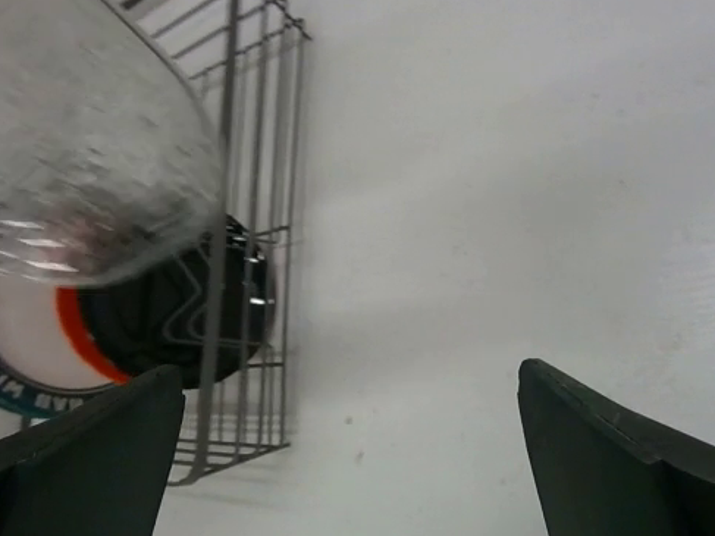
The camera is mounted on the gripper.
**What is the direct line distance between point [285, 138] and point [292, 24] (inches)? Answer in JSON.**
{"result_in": 4.0}

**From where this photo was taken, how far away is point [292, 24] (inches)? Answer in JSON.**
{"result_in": 20.8}

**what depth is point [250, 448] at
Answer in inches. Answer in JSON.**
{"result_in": 18.7}

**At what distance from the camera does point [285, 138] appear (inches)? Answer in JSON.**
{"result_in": 20.8}

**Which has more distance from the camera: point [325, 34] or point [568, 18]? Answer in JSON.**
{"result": "point [325, 34]"}

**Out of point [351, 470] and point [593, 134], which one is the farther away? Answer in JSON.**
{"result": "point [351, 470]"}

